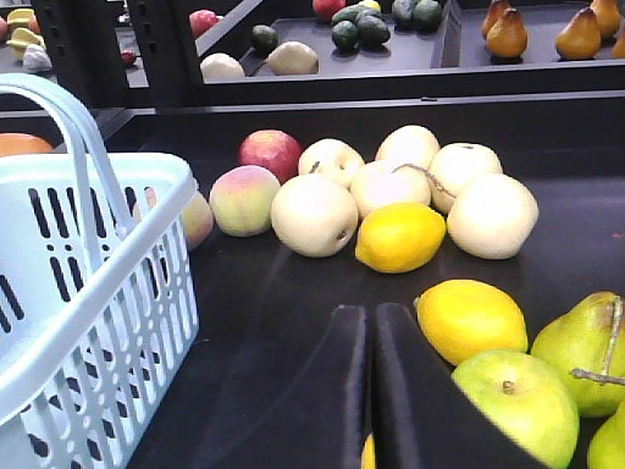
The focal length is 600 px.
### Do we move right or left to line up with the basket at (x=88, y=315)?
Left

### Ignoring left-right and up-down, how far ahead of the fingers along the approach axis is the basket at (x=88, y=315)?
Approximately 17.8 cm

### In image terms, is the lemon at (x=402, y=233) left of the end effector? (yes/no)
No

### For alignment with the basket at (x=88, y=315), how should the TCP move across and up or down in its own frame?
14.4 cm left, 10.1 cm down

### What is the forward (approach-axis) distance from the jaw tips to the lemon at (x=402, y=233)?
Approximately 39.8 cm

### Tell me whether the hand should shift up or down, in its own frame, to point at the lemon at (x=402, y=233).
Down

